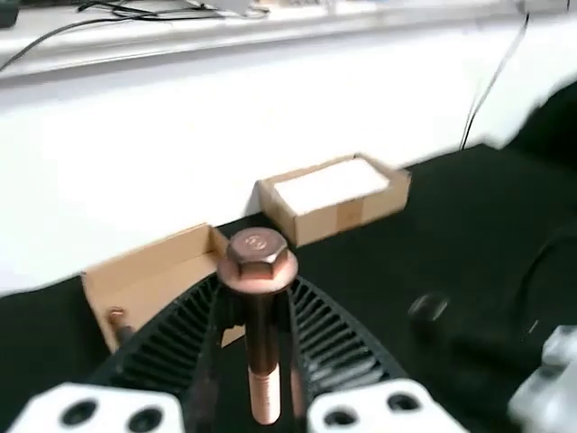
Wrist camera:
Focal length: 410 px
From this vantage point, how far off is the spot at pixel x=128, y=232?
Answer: approx. 19.0 in
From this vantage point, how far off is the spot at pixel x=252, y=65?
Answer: approx. 17.9 in
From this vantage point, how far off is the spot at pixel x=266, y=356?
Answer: approx. 5.2 in
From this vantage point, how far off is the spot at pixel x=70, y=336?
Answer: approx. 15.2 in
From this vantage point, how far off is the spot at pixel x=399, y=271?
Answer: approx. 17.8 in
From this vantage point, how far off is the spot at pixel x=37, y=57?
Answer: approx. 12.8 in
